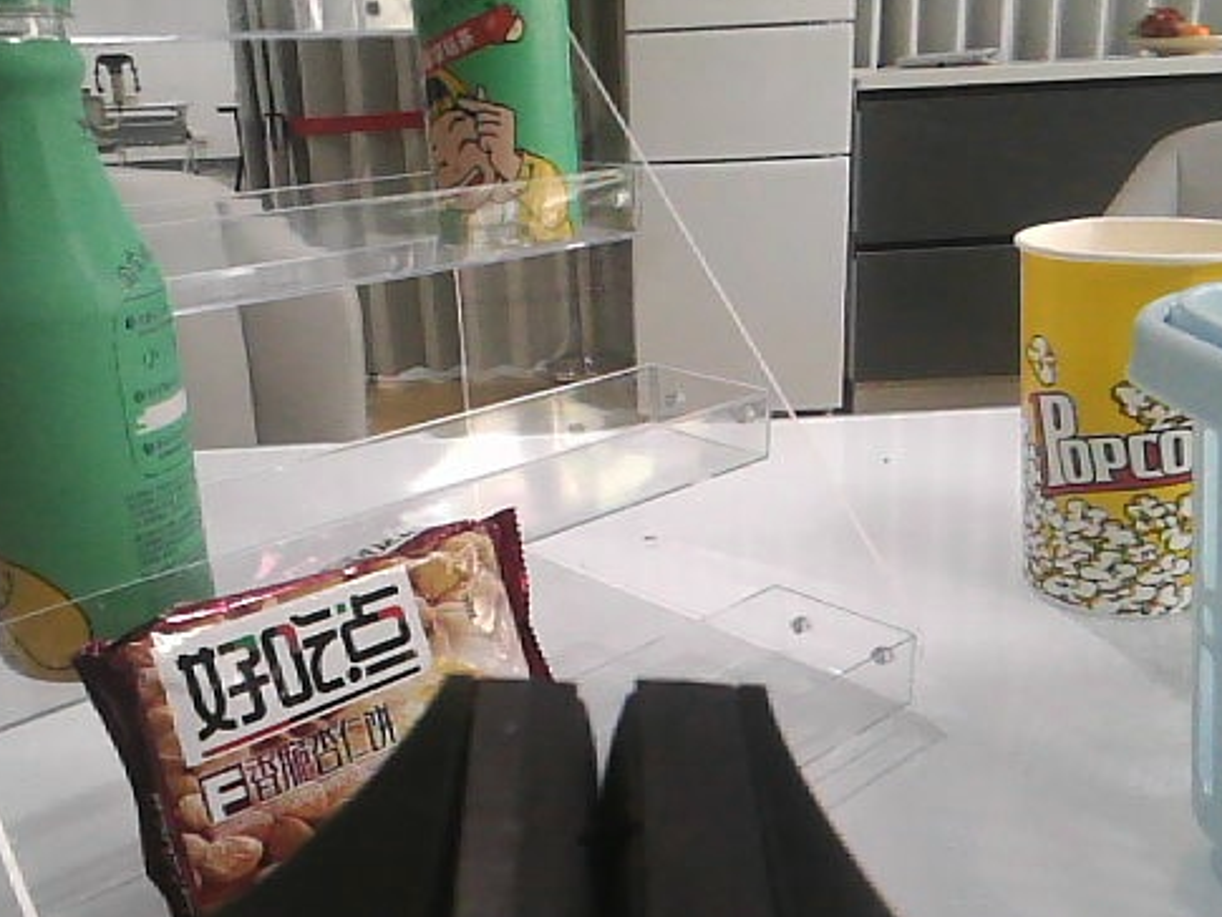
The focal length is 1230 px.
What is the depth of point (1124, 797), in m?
0.47
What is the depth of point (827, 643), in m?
0.59
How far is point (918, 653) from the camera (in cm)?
58.2
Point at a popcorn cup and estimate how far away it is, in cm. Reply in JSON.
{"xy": [1104, 449], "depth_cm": 57.6}
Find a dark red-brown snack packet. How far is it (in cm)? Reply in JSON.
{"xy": [255, 706], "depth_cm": 35.0}
